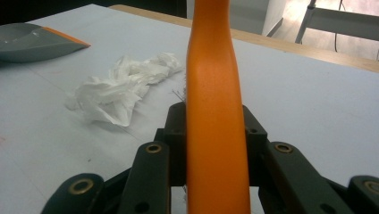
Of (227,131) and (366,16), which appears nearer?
(227,131)

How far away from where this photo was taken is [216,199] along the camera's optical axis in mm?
64

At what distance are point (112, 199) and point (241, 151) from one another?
0.05 meters

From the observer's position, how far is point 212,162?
0.07 m

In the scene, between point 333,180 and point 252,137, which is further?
point 333,180

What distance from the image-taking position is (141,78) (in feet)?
0.91

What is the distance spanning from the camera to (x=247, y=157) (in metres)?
0.08

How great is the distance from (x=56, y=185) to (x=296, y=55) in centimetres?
39.5

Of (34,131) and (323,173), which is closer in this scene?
(323,173)

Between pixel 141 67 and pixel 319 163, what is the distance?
250 mm

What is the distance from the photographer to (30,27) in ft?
1.44

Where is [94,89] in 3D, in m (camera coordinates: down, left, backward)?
(-0.019, 0.103, -0.211)

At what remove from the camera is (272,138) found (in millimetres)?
217

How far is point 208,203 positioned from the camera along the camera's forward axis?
64 mm

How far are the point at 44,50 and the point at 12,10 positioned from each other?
343mm

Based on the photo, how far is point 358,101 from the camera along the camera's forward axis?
0.849ft

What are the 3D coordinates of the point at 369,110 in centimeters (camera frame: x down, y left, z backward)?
(0.4, -23.0, -24.6)
